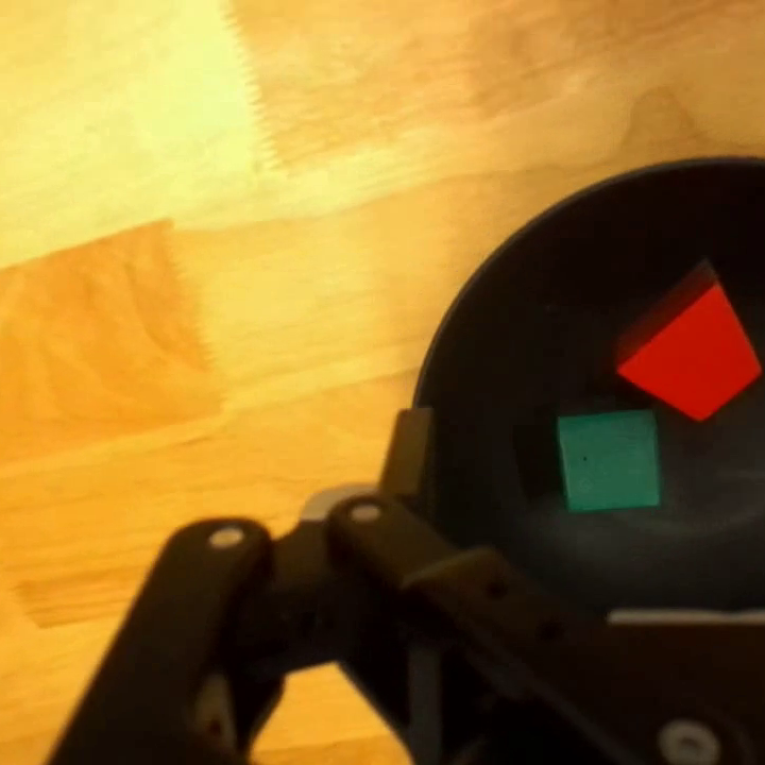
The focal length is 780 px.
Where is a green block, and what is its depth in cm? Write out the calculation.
Position in the image: (607, 442)
Edge pixels: (562, 465), (657, 457)
Span in the image = sqrt((657 - 562)**2 + (465 - 457)**2) = 95 px
Physical span ~ 3.3 cm
Depth = focal length * physical span / span in the image = 780 * 3.3 / 95 = 27.1 cm
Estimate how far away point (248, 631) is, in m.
0.101
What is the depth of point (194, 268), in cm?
29.7
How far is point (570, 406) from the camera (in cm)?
28.2
